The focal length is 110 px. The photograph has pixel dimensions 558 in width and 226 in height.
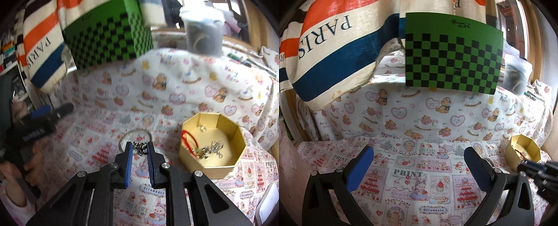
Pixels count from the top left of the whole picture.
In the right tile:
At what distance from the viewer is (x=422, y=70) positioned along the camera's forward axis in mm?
161

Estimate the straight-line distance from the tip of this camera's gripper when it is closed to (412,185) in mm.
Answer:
90

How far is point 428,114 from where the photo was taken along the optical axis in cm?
22.8

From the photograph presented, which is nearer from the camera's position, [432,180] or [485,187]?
[485,187]

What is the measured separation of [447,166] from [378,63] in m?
0.237

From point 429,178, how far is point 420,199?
0.045 meters

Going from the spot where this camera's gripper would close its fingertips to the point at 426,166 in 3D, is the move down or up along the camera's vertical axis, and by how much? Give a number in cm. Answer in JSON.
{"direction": "down", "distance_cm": 6.4}

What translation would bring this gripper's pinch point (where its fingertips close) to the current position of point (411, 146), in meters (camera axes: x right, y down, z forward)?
(-0.013, 0.036, 0.113)

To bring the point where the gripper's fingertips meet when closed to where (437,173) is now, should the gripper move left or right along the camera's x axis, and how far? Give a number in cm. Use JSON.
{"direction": "right", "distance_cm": 3.8}

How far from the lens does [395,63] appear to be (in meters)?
0.277

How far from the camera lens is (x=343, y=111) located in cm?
23.7

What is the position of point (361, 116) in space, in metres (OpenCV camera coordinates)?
(-0.142, 0.002, 0.245)

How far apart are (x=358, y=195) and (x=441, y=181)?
0.502 ft

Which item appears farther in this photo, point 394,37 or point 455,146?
point 455,146

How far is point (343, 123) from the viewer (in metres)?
0.255

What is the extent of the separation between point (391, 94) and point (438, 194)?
0.683ft

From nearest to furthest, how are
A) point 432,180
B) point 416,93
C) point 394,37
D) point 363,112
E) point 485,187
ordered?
point 485,187
point 394,37
point 432,180
point 416,93
point 363,112

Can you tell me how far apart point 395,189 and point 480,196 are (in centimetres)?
15.6

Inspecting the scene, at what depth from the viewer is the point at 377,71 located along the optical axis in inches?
11.16

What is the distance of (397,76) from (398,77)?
13 millimetres

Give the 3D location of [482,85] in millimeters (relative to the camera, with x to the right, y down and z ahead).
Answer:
(117, -56, 162)

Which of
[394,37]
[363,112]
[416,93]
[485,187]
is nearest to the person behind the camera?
[485,187]

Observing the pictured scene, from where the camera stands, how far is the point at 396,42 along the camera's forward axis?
136 mm

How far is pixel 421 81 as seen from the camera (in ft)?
0.562

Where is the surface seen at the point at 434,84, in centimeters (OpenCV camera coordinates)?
(2.7, -5.3, 17.3)

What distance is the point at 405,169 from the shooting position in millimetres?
187

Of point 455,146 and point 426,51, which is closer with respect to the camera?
point 426,51
